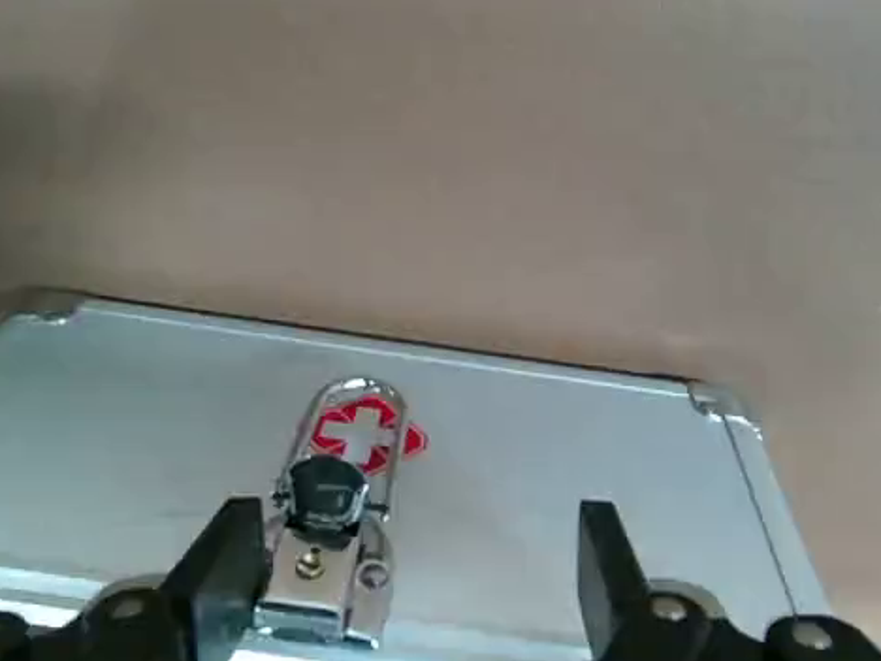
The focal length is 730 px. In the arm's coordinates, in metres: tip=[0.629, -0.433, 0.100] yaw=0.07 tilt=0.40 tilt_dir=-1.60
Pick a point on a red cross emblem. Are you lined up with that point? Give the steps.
Red cross emblem: pixel (354, 430)
Going straight down, the gripper lands at: (457, 295)
Error right in the image: about -0.024 m
Error up in the image: about -0.009 m
Image right, in the arm's axes = (cos(yaw), sin(yaw)) = (cos(0.07), sin(0.07)) = (0.998, 0.070)
Image up, in the arm's axes = (-sin(yaw), cos(yaw)) = (-0.070, 0.998)
Move = error right * image right + error up * image up = -0.024 * (0.998, 0.070) + (-0.009) * (-0.070, 0.998) = (-0.023, -0.011) m
Target = tip + move = (0.629, -0.433) + (-0.023, -0.011) = (0.606, -0.444) m
Length of the move = sqrt((-0.023)^2 + (-0.011)^2) = 0.025 m
Lined up (within 0.02 m)? 0.025 >= 0.02, so no
